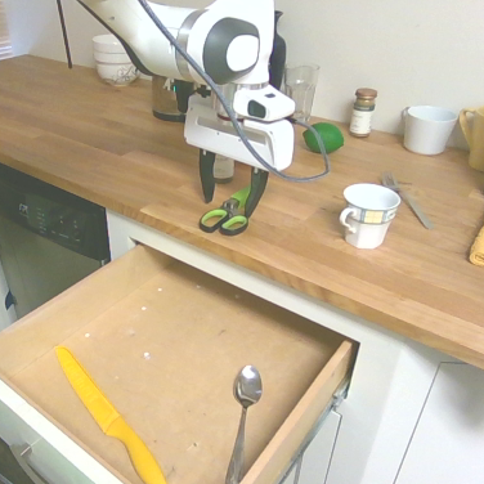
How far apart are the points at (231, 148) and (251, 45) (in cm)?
18.0
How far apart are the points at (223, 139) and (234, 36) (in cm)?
20.1
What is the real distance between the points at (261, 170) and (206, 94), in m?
0.16
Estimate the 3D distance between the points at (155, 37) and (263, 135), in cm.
21.3
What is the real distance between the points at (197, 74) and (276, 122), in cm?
14.4
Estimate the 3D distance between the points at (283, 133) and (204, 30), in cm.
19.3
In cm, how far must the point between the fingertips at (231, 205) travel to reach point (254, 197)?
6.4
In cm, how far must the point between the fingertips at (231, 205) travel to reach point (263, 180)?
8.5
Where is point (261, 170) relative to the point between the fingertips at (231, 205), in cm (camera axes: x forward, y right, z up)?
-8.5, 3.9, 4.9
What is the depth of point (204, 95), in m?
0.83
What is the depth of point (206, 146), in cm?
83.8
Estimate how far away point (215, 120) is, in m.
0.81
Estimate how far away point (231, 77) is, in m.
0.66
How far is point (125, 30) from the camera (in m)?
0.66
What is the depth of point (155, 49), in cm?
68.0
